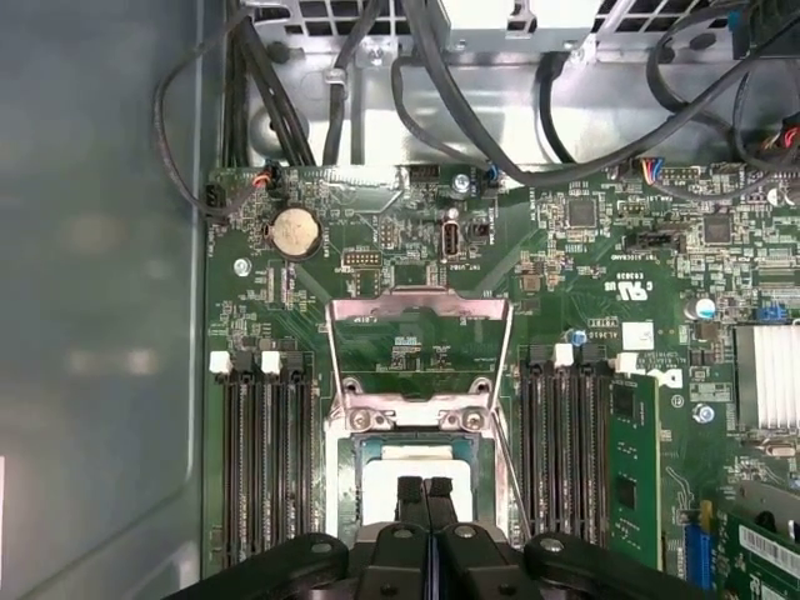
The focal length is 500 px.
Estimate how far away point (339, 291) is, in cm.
21.3
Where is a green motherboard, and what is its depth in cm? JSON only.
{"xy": [529, 344], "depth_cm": 20.8}
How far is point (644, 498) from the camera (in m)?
0.178
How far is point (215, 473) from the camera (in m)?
0.207
